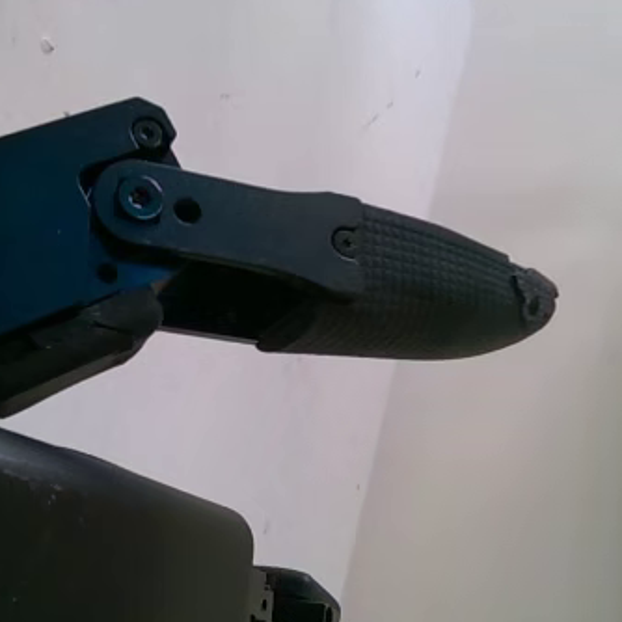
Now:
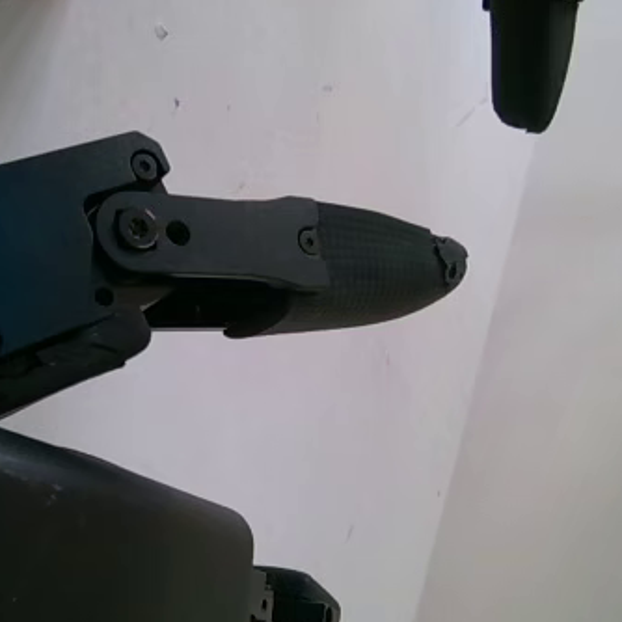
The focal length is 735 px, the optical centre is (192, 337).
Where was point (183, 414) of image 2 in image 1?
[85, 419]
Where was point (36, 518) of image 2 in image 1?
on the gripper
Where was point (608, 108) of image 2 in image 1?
[514, 113]
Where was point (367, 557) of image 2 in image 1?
[286, 552]
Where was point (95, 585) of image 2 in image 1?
on the gripper
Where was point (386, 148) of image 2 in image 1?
[289, 154]
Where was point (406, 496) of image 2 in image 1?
[325, 491]
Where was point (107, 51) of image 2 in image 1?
out of view
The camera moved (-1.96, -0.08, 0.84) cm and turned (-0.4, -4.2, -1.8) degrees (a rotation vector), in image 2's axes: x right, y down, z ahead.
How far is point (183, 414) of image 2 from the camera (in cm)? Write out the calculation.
Match in image 1: (85, 419)
Lens distortion: small
Without the rotation = (85, 419) rotated by (0.4, 4.2, 1.8) degrees = (137, 411)
Parallax in x = 137 - 183 = -46 px
Pixels from centre = 137 - 192 = -55 px
Depth = (focal length * move right - pixels from centre * move ahead) / parallax = (735 * (-1.96) - (-55) * 0.84) / (-46) = (-1440.6 - (-46.2)) / (-46) = -1394.4 / (-46) = 30.3 cm
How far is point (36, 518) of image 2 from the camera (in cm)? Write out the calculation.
Match in image 1: it moves with the camera, so can't triangulate
Depth: about 6.9 cm
